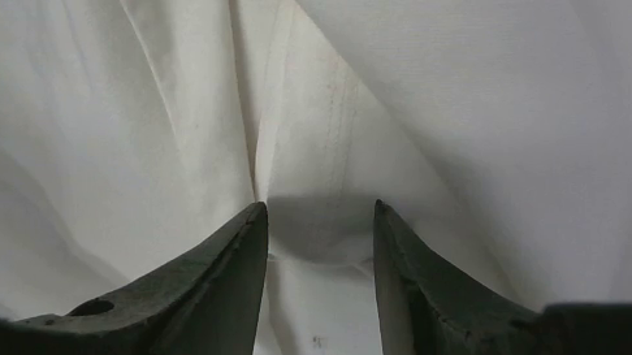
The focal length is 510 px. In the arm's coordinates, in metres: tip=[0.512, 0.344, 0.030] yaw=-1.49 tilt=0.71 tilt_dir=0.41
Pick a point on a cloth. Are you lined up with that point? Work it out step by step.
Cloth: at (168, 35)
Going straight down, the gripper lands at: (318, 216)
Gap right in the image ~ -0.042 m
Gap up in the image ~ 0.052 m
Image right, in the arm's axes = (cos(yaw), sin(yaw)) = (cos(-1.49), sin(-1.49)) = (0.081, -0.997)
Image up, in the arm's axes = (-sin(yaw), cos(yaw)) = (0.997, 0.081)
Move = gap right * image right + gap up * image up = -0.042 * (0.081, -0.997) + 0.052 * (0.997, 0.081) = (0.048, 0.046) m
Target = tip + move = (0.512, 0.344) + (0.048, 0.046) = (0.560, 0.390) m
Distance to move = sqrt(0.048**2 + 0.046**2) = 0.066 m
Lined up (within 0.02 m)? 0.066 >= 0.02, so no
